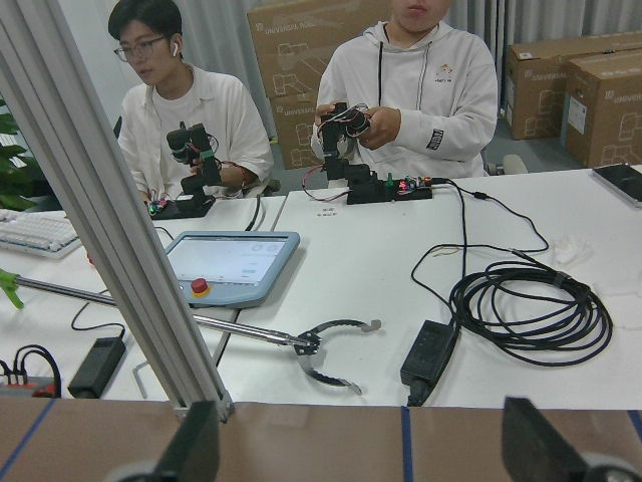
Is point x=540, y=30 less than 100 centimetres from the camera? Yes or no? No.
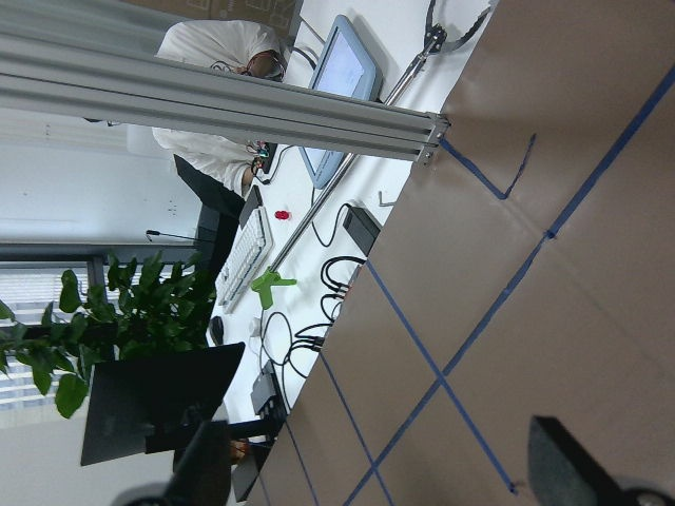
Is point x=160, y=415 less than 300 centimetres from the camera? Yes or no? Yes.
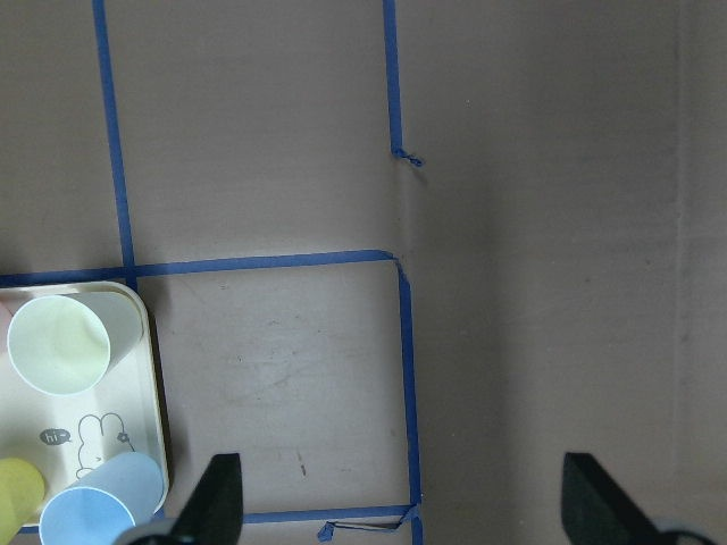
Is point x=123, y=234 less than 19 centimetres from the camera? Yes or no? No.
